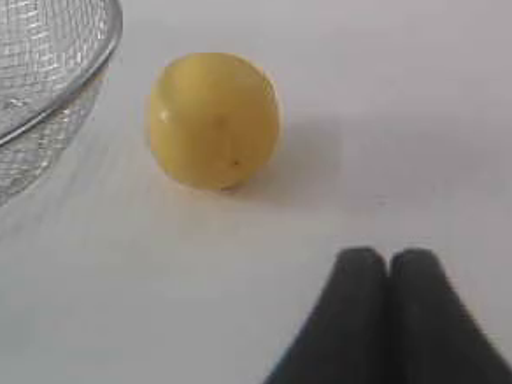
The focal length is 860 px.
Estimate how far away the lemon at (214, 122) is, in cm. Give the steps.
Real span ≈ 5.9 cm
Opposite edges: (214, 53), (214, 190)
Span in the image = 190 − 53 = 137 px
Depth = focal length × real span / span in the image = 860 × 5.9 / 137 = 37.0 cm
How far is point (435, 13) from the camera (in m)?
0.50
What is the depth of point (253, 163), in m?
0.37
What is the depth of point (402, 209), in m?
0.36
